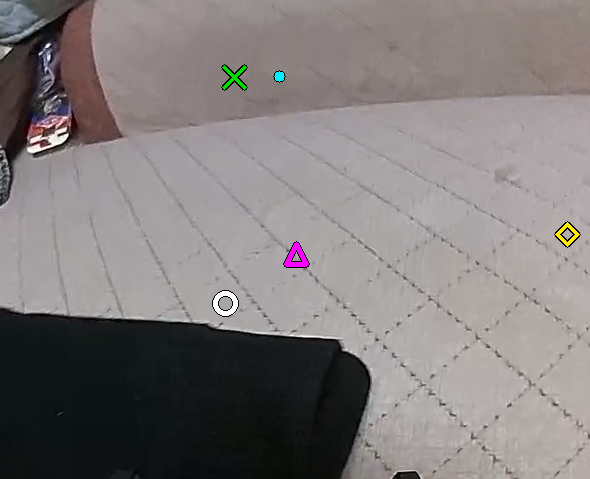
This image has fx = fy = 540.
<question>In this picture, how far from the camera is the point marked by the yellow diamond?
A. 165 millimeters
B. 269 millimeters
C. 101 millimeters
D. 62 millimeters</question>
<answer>B</answer>
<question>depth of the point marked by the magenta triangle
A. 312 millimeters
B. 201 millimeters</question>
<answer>A</answer>
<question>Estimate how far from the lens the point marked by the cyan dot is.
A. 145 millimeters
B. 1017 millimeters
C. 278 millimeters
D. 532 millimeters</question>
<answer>D</answer>
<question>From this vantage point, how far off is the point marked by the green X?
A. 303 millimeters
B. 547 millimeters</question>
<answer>B</answer>
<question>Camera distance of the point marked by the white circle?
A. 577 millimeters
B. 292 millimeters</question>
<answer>B</answer>
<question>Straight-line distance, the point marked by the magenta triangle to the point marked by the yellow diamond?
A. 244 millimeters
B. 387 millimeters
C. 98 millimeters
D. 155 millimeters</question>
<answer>D</answer>
